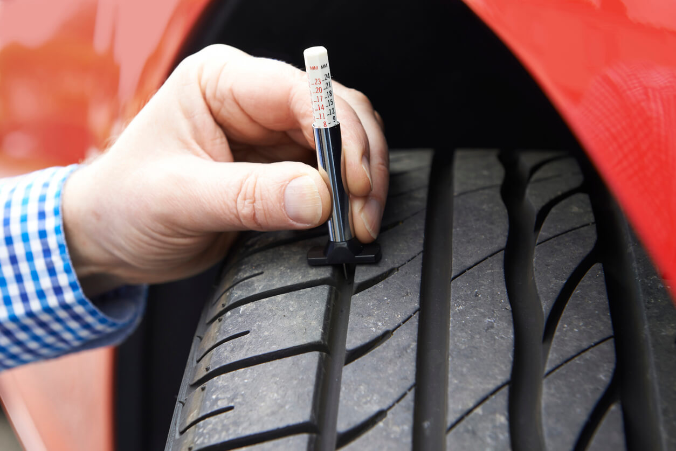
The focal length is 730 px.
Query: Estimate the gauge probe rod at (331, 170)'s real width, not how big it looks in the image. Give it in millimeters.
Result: 8 millimeters.
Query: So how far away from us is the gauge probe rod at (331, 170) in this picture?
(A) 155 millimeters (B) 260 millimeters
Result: (B)
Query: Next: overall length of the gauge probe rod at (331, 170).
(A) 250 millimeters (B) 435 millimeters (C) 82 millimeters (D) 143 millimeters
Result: (C)
